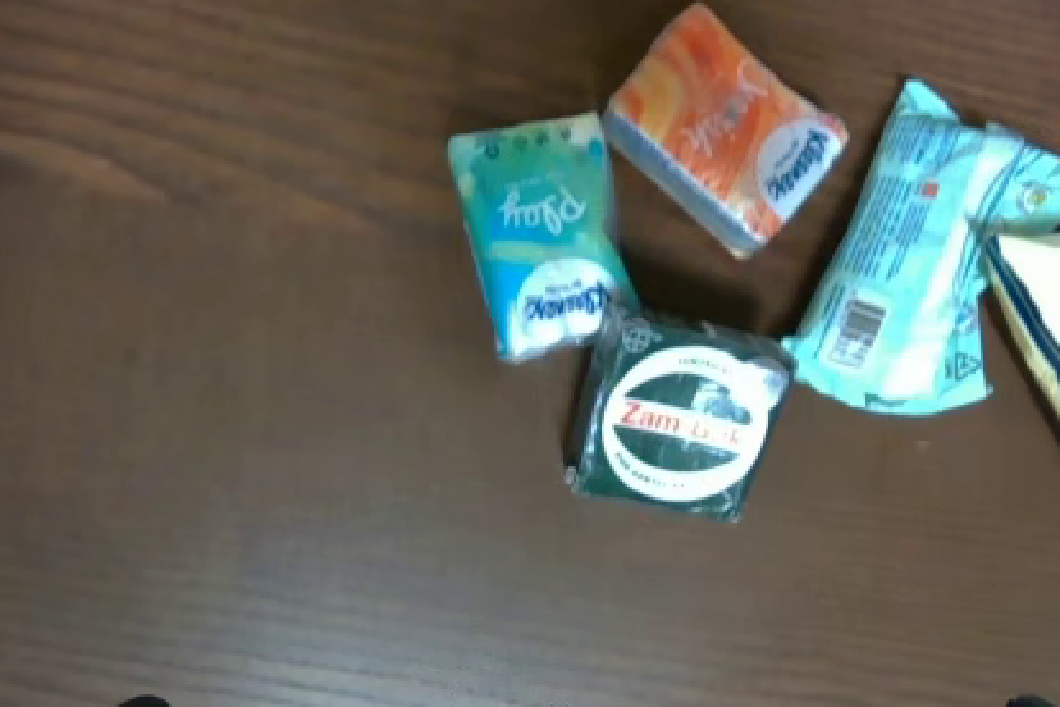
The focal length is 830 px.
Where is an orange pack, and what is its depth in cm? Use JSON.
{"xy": [736, 144], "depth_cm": 28.3}
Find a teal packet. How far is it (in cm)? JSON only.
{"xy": [963, 183], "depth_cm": 29.2}
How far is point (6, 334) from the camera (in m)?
0.28
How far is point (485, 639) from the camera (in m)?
0.31
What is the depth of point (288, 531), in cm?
29.7
